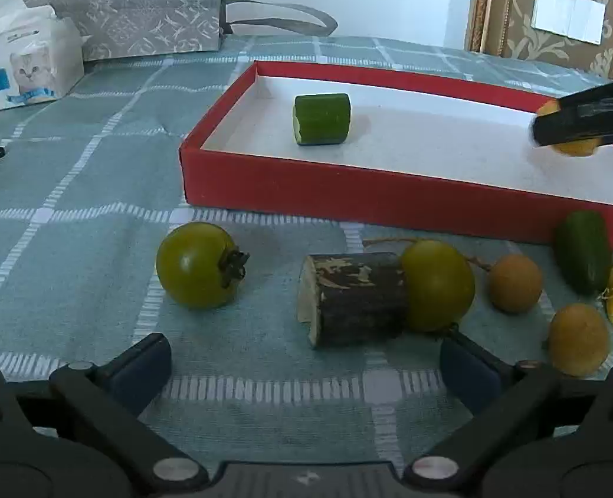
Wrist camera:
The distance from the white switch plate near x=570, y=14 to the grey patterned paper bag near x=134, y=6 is 29.7 in.
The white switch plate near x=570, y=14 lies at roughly 25.4 in from the camera.
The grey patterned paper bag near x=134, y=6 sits 17.4 in from the camera.
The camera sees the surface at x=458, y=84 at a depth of 13.8 in.
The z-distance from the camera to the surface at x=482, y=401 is 4.2 in.
